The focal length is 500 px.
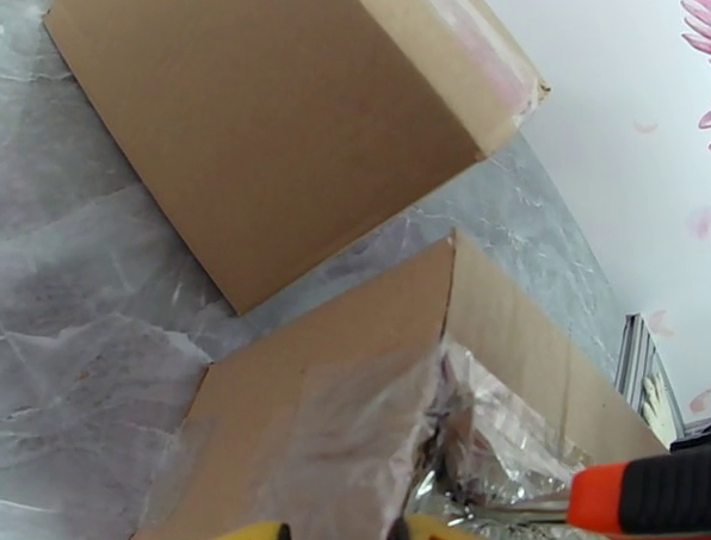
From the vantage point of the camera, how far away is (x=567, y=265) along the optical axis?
570mm

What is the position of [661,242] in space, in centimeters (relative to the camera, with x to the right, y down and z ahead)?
(46.7, -4.6, 65.7)

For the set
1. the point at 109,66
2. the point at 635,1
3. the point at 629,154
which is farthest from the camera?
the point at 629,154

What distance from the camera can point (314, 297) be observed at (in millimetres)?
301

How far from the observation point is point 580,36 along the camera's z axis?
0.580m

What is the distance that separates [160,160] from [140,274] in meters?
0.058

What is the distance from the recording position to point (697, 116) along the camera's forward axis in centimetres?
54.2

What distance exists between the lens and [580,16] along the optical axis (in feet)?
1.852

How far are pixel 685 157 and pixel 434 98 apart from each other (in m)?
0.630

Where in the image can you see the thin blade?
(545, 508)

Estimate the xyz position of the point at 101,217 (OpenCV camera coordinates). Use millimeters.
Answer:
(-128, -28, 230)

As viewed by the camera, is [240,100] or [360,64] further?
[240,100]

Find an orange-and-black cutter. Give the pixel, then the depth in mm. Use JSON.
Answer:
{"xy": [699, 495], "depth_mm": 53}

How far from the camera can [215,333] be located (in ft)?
0.820

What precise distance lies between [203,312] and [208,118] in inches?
3.97

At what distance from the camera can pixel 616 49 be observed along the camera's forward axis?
0.563 metres

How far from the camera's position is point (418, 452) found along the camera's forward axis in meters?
0.094

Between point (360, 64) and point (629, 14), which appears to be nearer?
point (360, 64)

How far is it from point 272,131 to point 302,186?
2.4 cm
